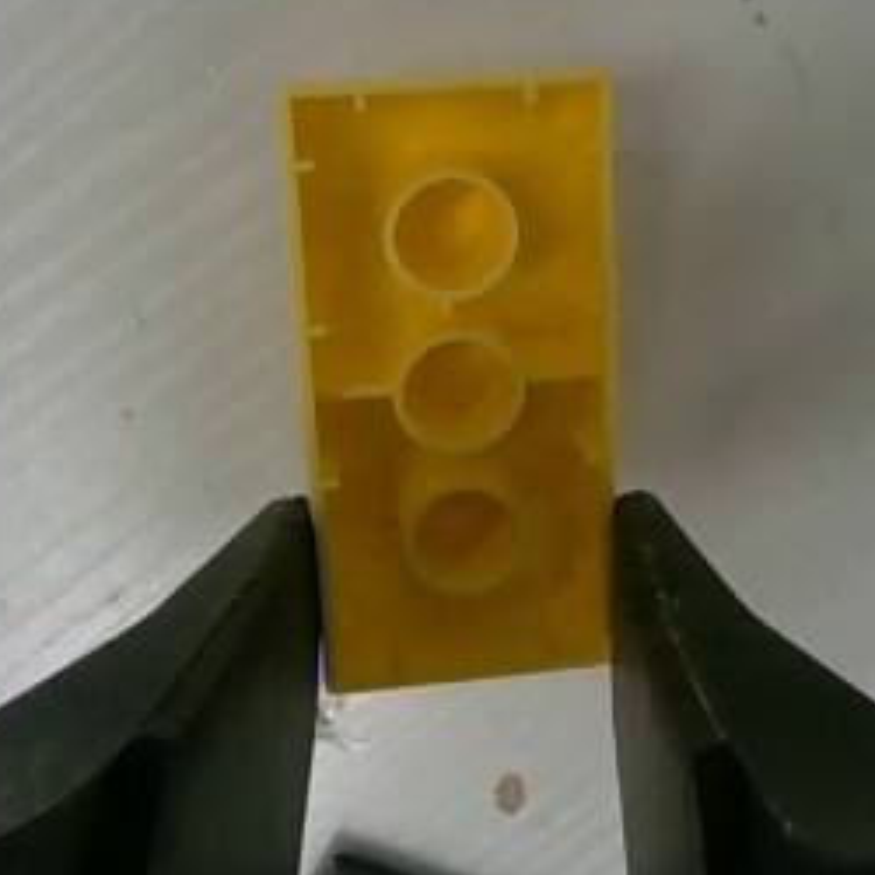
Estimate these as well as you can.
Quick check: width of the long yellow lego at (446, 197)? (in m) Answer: 0.031 metres
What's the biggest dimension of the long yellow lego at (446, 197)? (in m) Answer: 0.062 metres
